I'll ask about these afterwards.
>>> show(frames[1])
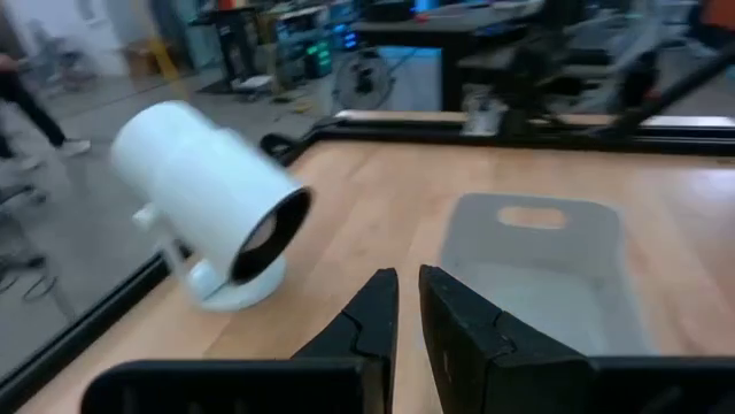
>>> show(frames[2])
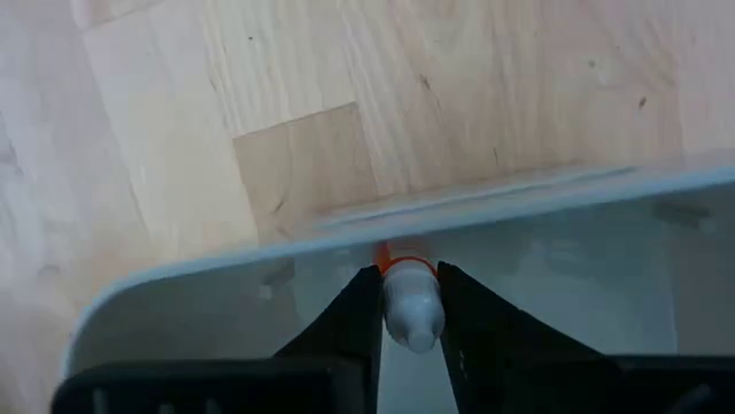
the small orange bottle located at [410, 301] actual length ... 26 mm
